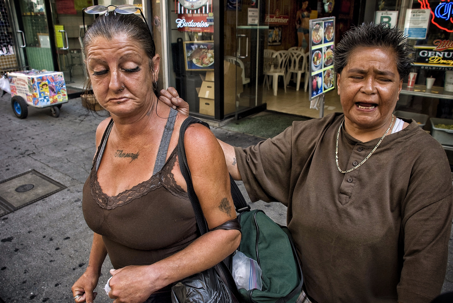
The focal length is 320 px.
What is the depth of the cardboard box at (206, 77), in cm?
605.9
